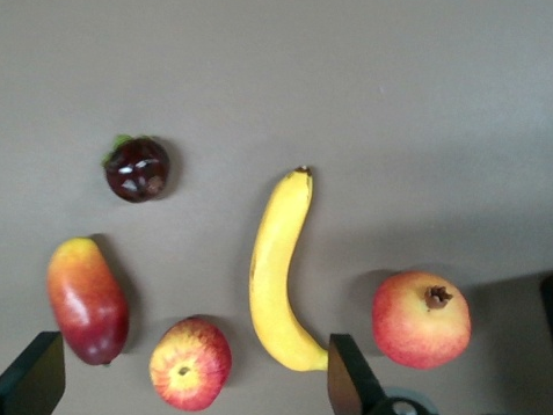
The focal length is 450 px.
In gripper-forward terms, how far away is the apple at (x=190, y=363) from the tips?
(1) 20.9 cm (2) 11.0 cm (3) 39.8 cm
(1) 20.9 cm

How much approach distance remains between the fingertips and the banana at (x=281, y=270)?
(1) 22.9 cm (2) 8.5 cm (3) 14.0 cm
(1) 22.9 cm

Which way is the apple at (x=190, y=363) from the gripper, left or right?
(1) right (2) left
(2) left

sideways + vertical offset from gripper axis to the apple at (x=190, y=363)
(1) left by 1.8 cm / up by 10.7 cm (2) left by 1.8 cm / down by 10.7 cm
(2) left by 1.8 cm / down by 10.7 cm

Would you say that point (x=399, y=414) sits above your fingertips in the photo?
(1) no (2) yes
(1) no

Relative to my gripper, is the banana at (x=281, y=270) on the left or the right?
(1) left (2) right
(2) right

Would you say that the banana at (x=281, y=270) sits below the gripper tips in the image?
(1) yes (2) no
(2) no

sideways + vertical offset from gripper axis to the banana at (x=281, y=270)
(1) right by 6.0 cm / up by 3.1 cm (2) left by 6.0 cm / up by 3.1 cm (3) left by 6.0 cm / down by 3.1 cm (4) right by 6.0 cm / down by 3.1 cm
(4) right by 6.0 cm / down by 3.1 cm

